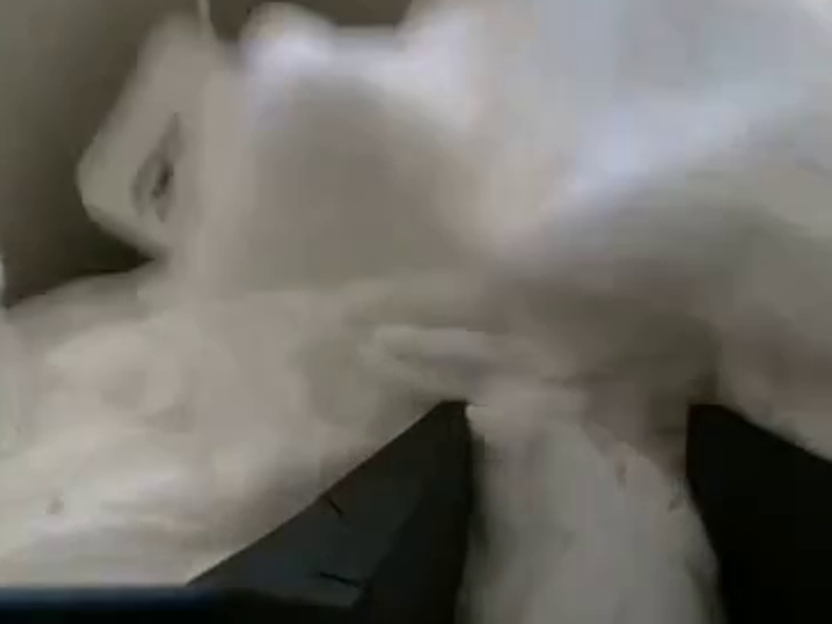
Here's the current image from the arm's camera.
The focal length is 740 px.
> Determine whether the bunched white garment at (x=549, y=350) is within 8.3 millimetres of the end-effector fingertips. (yes/no)
no
